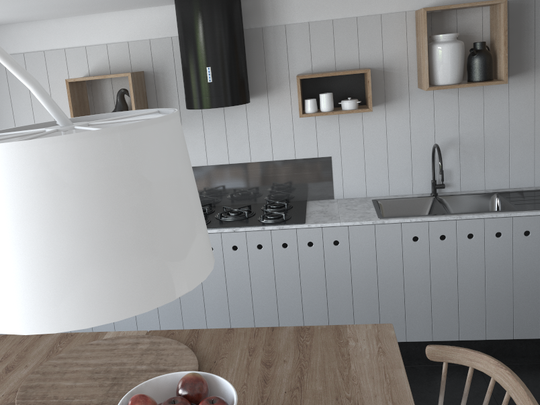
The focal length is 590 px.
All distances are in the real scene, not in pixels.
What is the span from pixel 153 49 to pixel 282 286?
1.79m

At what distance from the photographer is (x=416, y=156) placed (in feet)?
13.1

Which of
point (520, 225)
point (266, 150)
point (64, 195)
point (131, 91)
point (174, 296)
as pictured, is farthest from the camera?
point (266, 150)

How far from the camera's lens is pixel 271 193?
4125 millimetres

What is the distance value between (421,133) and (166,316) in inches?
79.9

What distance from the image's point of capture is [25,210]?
0.85 m

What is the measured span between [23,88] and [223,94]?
1548 millimetres

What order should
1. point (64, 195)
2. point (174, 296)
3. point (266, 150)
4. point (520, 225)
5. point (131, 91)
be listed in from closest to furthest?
point (64, 195)
point (174, 296)
point (520, 225)
point (131, 91)
point (266, 150)

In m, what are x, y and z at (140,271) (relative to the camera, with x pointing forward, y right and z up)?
(0.91, -0.20, -0.11)

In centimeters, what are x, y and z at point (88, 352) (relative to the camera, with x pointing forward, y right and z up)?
(216, -66, -55)

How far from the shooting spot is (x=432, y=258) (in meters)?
3.56

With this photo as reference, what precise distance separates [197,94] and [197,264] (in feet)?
8.92

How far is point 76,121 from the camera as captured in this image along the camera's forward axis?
1210mm

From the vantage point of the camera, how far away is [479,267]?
355 cm

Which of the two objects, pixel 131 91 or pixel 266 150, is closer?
pixel 131 91

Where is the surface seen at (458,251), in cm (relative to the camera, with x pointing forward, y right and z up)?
(354, 109, -28)

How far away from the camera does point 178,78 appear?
3969 mm

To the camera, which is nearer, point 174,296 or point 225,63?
point 174,296

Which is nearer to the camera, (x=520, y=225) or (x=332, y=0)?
(x=520, y=225)

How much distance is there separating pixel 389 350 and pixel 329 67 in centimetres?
229

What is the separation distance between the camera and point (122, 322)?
3.83 m

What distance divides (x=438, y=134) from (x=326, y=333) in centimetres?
215

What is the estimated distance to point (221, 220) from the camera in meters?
3.79
